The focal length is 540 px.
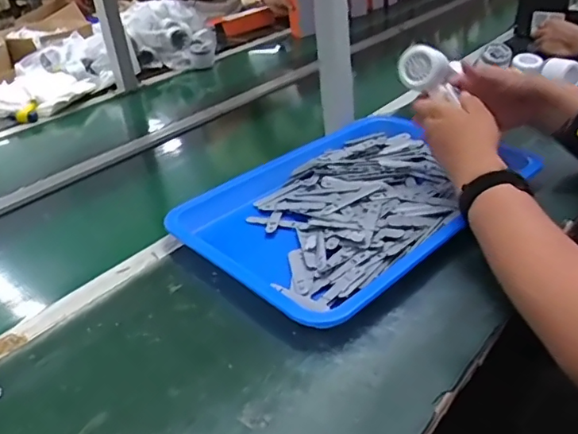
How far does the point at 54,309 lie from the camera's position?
2.148 ft

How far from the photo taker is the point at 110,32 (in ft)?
4.46

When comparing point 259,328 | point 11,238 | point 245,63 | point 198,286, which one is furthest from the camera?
point 245,63

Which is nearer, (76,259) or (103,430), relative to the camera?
(103,430)

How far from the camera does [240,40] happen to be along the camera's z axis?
182.2 centimetres

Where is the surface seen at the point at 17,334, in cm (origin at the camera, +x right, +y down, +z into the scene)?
(-31.3, 13.5, 62.7)

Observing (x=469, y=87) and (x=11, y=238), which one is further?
(x=11, y=238)

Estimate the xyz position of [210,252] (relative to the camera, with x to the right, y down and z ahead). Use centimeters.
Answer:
(-9.7, 4.4, 67.6)

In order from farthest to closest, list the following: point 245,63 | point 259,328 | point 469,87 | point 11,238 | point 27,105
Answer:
1. point 245,63
2. point 11,238
3. point 27,105
4. point 469,87
5. point 259,328

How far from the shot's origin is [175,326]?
0.62 meters

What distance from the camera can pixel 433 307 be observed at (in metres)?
0.60

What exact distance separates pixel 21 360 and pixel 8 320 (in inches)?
49.36

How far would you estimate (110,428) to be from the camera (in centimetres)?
50.9

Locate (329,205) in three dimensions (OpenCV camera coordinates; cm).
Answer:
(5.6, -1.6, 76.3)

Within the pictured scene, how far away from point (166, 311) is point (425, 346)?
0.30m

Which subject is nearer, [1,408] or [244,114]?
[1,408]

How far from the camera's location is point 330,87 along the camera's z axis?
980 millimetres

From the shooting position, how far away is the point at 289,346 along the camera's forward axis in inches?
22.55

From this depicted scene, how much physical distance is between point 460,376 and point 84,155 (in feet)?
3.73

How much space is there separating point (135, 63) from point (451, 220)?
1.13 metres

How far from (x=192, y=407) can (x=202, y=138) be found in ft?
5.69

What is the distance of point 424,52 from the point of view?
718 mm

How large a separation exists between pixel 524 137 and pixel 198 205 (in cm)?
48.7
